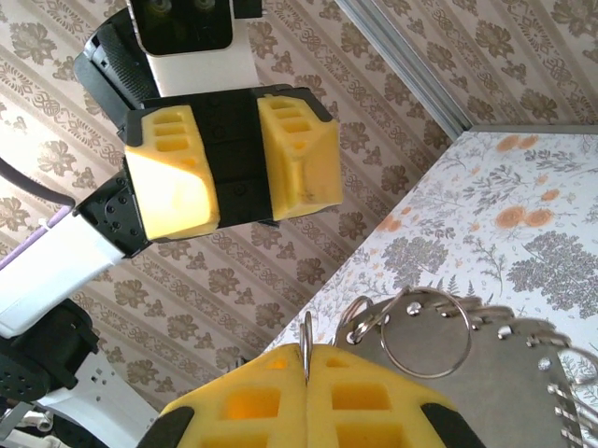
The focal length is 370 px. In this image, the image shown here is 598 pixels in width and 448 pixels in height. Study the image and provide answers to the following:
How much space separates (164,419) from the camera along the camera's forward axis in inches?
2.38

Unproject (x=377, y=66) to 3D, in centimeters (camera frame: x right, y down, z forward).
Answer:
(15.8, -32.6, 75.5)

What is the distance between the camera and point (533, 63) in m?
0.529

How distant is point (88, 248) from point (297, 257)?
563mm

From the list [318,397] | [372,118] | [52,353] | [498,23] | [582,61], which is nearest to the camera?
[318,397]

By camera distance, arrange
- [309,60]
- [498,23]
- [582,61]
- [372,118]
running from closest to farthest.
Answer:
[582,61]
[498,23]
[309,60]
[372,118]

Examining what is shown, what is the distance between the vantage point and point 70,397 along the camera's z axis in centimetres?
39.6

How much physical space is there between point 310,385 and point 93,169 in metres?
0.757

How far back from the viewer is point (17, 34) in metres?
0.618

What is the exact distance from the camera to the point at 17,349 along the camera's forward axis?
349mm

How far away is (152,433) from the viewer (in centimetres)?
5.7

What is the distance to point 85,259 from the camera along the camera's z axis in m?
0.297

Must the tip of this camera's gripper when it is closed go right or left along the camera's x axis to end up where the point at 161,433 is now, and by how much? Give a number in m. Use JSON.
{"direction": "left", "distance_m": 0.023}

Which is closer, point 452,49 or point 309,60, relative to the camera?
point 452,49

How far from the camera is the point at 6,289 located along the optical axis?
318 millimetres

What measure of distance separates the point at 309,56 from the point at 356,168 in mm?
249

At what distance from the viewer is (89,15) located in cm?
63.2

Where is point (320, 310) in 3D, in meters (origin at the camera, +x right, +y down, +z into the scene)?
(0.038, 0.173, 0.729)

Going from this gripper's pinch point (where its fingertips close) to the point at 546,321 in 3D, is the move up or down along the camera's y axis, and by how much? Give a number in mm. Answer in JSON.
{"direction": "down", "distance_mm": 67}

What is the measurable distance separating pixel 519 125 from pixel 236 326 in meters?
0.715

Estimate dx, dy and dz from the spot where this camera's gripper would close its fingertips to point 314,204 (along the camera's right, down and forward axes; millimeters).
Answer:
(3, -42, 34)

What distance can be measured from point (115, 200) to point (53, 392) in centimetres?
26.7

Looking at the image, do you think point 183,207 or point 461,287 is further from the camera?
point 461,287

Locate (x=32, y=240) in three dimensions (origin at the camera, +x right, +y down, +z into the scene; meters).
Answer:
(-0.231, 0.014, 0.310)

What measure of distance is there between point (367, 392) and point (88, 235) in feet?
0.917

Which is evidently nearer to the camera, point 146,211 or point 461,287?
point 146,211

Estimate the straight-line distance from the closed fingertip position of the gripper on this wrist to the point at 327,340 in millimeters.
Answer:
580
